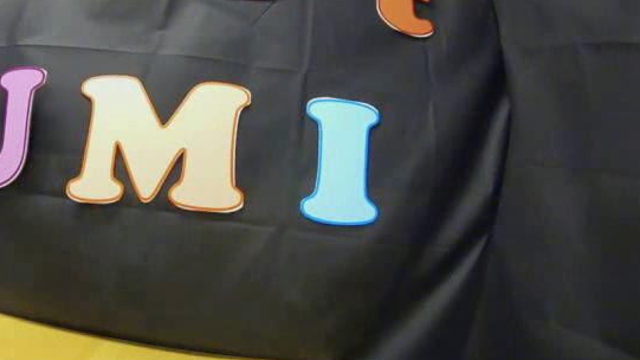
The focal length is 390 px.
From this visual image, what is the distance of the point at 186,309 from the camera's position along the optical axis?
0.694 m

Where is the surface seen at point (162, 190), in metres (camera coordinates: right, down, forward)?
(-0.308, 0.017, 0.706)

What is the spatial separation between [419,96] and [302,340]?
710mm

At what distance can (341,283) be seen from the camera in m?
0.778

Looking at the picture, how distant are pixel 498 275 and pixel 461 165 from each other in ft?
1.056

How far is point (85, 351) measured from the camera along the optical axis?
569 mm

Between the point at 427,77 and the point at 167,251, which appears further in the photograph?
the point at 427,77

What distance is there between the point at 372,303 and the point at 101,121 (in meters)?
0.736

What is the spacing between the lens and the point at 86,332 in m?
0.640

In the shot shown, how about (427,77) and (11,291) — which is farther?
(427,77)

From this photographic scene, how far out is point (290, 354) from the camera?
0.741 meters

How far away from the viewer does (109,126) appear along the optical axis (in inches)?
27.27

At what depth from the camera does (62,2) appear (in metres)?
0.693

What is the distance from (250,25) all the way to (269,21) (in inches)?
1.91

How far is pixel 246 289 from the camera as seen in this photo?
726mm

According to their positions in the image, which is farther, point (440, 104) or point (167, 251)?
point (440, 104)

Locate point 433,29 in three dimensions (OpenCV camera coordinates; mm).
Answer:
(360, -498, 990)

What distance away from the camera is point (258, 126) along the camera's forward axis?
79.3 cm

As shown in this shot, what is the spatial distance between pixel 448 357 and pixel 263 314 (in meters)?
0.524

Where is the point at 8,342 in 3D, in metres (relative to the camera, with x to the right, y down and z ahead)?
(-0.598, 0.351, 0.492)

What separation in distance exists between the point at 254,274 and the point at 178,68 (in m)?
0.529
